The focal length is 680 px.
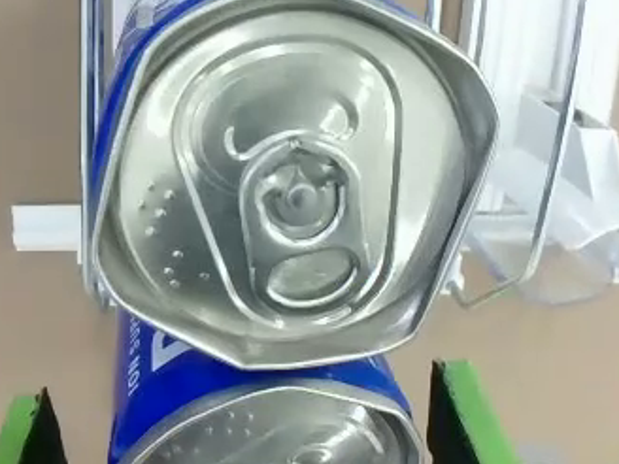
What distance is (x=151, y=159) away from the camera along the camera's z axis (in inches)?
3.08

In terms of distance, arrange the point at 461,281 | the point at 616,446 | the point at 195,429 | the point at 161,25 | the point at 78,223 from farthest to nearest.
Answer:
the point at 616,446
the point at 461,281
the point at 78,223
the point at 195,429
the point at 161,25

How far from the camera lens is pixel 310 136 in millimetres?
81

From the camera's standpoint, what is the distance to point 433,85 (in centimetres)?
8.3

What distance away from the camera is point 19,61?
198 mm

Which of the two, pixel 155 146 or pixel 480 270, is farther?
pixel 480 270

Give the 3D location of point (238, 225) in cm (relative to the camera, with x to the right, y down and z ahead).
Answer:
(-0.9, -0.1, 8.4)

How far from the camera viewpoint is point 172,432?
9.8 centimetres

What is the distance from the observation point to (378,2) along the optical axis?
0.246 feet

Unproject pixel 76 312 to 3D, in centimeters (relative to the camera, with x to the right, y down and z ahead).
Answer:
(-8.6, 3.0, 24.1)

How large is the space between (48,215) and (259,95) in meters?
0.164

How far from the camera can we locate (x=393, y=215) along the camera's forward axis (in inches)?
3.50

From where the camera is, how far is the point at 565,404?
1.060 feet

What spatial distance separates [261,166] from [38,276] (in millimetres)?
179

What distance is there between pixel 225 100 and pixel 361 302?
0.034 meters

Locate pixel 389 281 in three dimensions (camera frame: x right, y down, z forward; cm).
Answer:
(1.1, 0.7, 9.3)

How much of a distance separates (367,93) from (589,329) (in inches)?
10.32

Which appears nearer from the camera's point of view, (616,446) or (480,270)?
(480,270)

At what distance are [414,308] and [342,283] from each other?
1.2 centimetres

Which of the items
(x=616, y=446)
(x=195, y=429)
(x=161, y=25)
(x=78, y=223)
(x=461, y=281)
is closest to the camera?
(x=161, y=25)

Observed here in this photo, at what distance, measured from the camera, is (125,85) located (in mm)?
74

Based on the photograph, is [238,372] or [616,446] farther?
[616,446]
